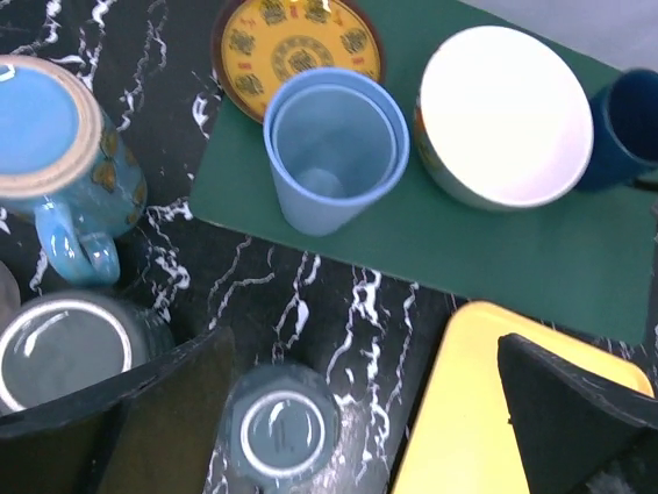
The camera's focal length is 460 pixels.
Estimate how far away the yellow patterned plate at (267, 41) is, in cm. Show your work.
Actual span ~ 14.7 cm
Edge pixels: (216, 70), (368, 20)
Span in pixels = sqrt((368 - 216)**2 + (70 - 20)**2) = 160 px
Depth = focal length * actual span / span in pixels = 460 * 14.7 / 160 = 42.3 cm
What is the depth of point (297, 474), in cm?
25.5
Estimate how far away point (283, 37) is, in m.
0.404
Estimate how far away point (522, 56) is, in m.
0.389
